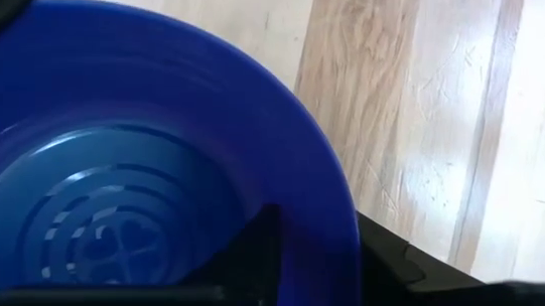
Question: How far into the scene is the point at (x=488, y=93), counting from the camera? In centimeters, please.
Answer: 16.1 cm

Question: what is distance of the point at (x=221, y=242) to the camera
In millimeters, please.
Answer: 112 mm

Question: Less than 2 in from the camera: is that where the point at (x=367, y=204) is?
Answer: no

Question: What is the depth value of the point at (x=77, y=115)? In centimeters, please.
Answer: 9.9 cm

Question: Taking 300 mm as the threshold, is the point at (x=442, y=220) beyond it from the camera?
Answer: no

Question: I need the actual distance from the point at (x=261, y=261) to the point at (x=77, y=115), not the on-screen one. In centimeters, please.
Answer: 7.3 cm

